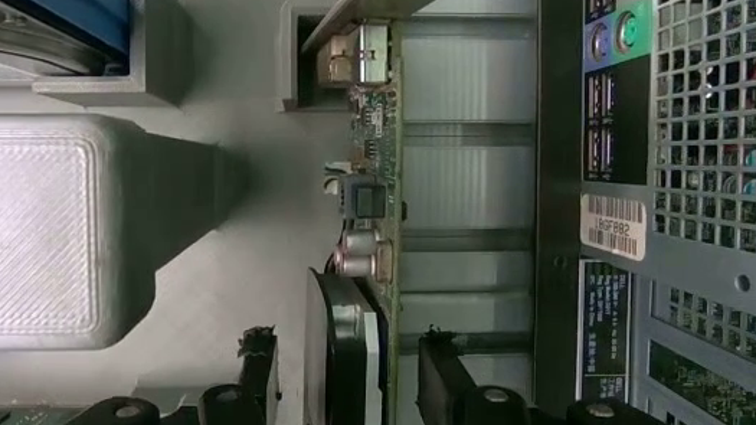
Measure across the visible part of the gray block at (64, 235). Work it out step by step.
Real size ≈ 2.8 cm
Endpoints: (63, 114), (66, 349)
Apparent size = sqrt((66 - 63)^2 + (349 - 114)^2) = 235 px
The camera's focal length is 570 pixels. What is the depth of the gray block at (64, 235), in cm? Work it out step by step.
Depth = focal length * real size / apparent size = 570 * 2.8 / 235 = 6.8 cm
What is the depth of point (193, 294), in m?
0.210
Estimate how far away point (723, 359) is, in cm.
15.1
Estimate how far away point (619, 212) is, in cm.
17.2
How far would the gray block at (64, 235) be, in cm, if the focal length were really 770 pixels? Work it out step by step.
Depth = focal length * real size / apparent size = 770 * 2.8 / 235 = 9.2 cm
